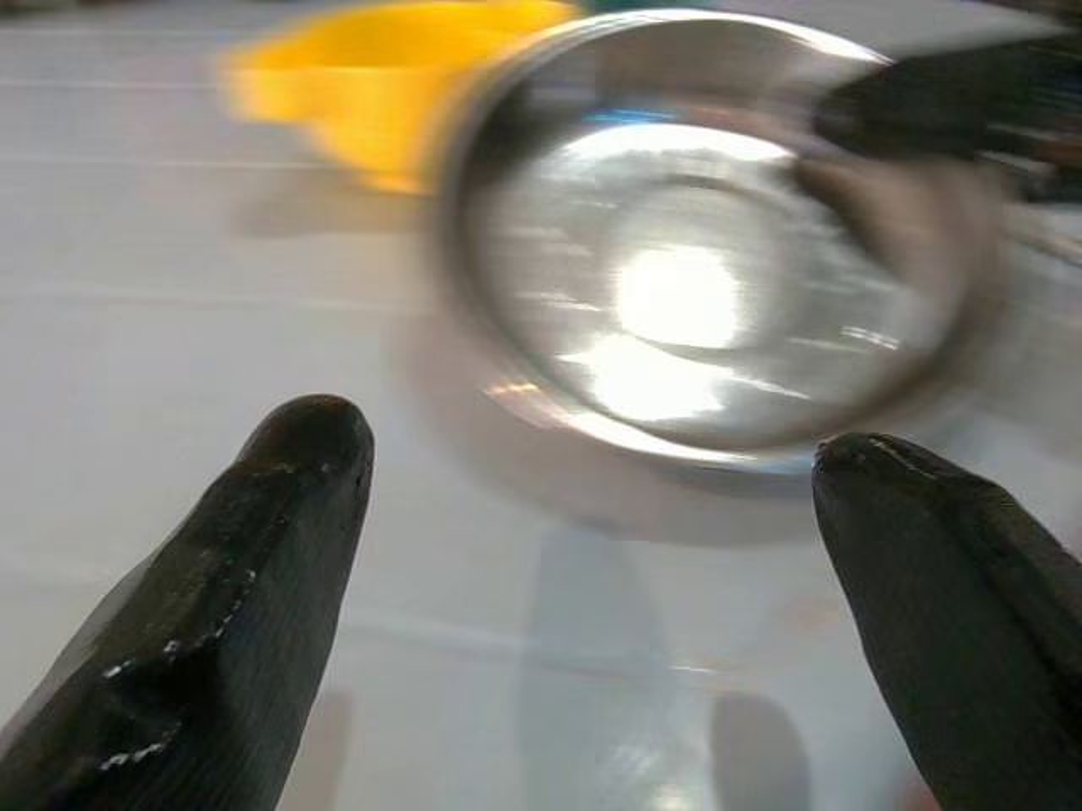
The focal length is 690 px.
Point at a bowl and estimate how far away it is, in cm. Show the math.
Pixel: (697, 286)
Endpoints: (437, 210), (997, 269)
Size in pixels = √((997 - 437)² + (269 - 210)²) = 563 px
Actual size ≈ 16.3 cm
Depth = focal length · actual size / size in pixels = 690 · 16.3 / 563 = 20.0 cm
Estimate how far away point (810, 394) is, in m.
0.183
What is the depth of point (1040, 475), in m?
0.161
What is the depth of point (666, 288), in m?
0.212
